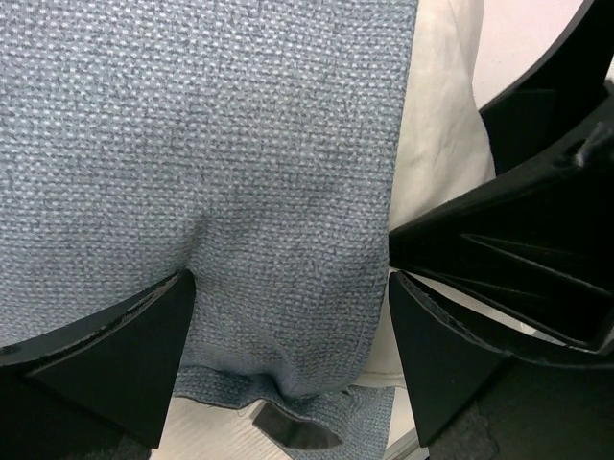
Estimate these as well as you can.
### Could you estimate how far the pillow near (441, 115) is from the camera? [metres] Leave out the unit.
0.136

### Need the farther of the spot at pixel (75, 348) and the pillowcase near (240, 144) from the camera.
pillowcase near (240, 144)

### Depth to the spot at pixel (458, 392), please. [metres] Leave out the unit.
0.082

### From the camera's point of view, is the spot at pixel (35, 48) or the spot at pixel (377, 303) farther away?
spot at pixel (377, 303)

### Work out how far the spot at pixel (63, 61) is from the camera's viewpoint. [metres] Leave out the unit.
0.109

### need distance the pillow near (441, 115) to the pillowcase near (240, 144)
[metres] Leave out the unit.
0.074

